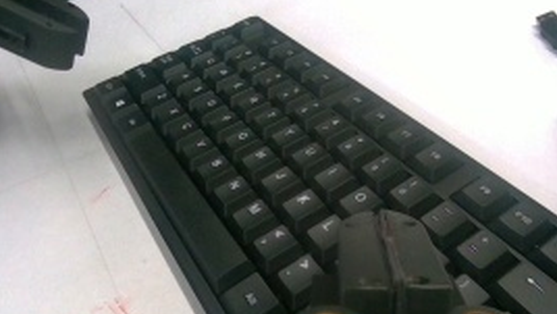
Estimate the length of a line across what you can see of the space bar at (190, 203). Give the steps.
True size ≈ 1.6 cm
Edge pixels: (171, 217), (202, 196)
Size in the image = √((202 - 171)² + (217 - 196)²) = 37 px
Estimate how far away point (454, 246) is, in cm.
16.7
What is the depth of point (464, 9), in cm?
33.1
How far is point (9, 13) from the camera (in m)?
0.212
